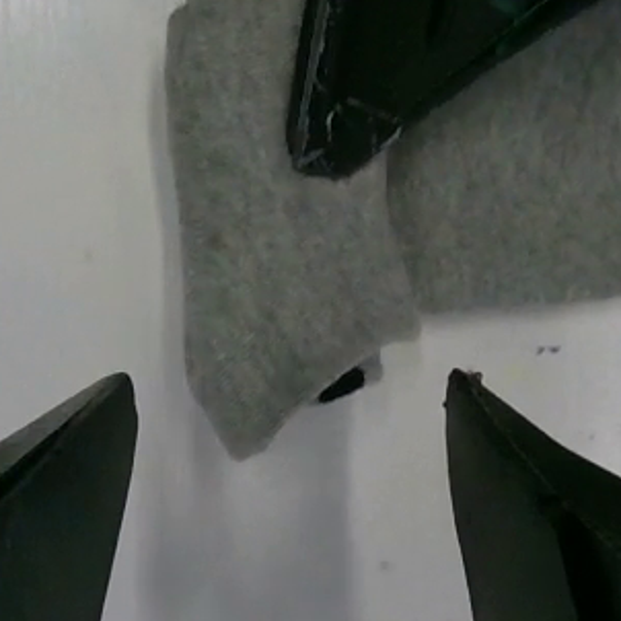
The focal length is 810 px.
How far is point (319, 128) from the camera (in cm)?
16.3
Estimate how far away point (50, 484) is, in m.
0.104
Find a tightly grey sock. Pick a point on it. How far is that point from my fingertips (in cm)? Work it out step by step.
Where the fingertips would meet: pixel (285, 394), depth ~ 14.9 cm
Tightly grey sock: pixel (295, 278), depth ~ 17.1 cm
Ahead = object depth - fingertip depth = 17.1 - 14.9 = 2.2 cm
Right of the fingertips ~ 0.1 cm
Down from the fingertips ~ -2.2 cm
Total distance = sqrt(ahead**2 + right**2 + down**2) = sqrt(2.2**2 + 0.1**2 + (-2.2)**2) = 3.1 cm
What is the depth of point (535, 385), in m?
0.219
